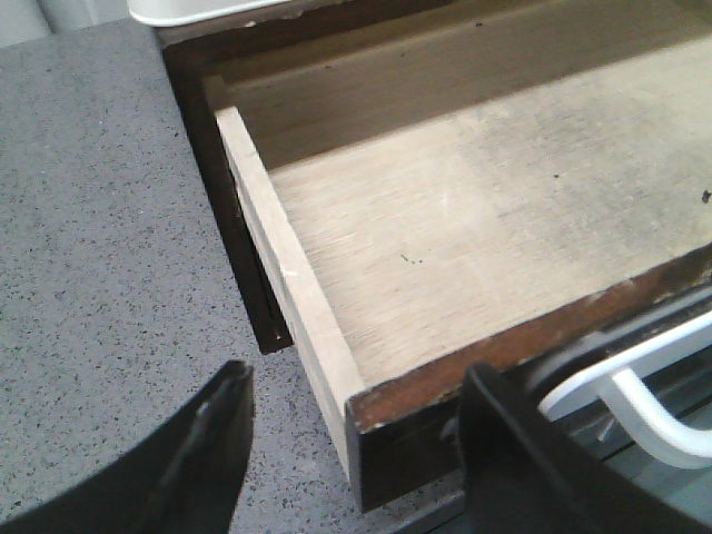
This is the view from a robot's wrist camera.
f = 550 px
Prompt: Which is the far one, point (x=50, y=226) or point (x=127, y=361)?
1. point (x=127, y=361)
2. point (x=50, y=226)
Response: 2. point (x=50, y=226)

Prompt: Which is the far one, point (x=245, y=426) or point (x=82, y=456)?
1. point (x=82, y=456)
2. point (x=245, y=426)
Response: 1. point (x=82, y=456)

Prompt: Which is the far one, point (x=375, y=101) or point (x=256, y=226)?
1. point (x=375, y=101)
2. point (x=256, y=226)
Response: 1. point (x=375, y=101)

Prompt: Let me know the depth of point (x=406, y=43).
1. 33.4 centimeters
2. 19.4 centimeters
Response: 1. 33.4 centimeters

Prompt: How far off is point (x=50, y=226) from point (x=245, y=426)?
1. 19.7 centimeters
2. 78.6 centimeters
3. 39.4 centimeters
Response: 3. 39.4 centimeters

